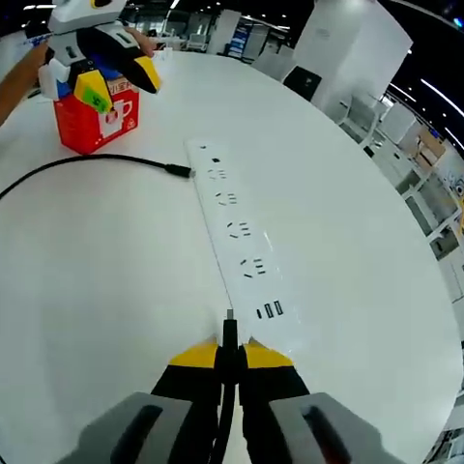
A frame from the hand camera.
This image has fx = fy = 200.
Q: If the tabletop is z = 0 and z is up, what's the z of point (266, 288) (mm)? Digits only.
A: 0
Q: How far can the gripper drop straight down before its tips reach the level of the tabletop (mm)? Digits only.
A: 26
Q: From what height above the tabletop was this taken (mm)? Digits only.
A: 156
